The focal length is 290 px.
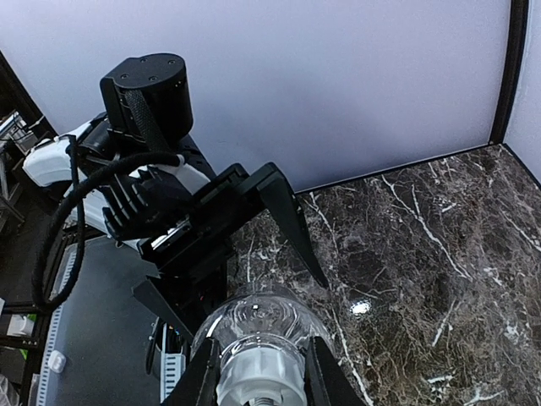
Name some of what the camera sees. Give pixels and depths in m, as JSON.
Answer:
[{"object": "cap", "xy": [258, 372], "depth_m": 0.083}]

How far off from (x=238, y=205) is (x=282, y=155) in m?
0.416

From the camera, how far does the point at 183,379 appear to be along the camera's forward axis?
0.215 ft

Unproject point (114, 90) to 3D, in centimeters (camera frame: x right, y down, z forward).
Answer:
(-11.1, -8.5, 18.7)

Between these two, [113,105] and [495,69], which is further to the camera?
[495,69]

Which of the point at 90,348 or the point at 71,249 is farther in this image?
the point at 71,249

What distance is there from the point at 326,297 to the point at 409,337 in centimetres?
15.2

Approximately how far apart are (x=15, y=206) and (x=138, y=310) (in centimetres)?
327.3

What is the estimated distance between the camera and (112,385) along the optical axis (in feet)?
1.403

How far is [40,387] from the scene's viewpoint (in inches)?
17.27

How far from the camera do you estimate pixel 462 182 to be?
1.673ft

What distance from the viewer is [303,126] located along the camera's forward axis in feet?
1.794

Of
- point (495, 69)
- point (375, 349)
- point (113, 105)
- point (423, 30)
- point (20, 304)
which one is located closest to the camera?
point (113, 105)

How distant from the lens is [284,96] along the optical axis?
498 mm

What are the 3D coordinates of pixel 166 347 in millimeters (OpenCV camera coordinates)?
(-175, 261, 463)

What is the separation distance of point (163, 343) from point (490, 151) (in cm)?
82.1

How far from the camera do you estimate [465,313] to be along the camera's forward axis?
35.7 cm

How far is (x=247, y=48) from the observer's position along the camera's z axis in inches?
16.91
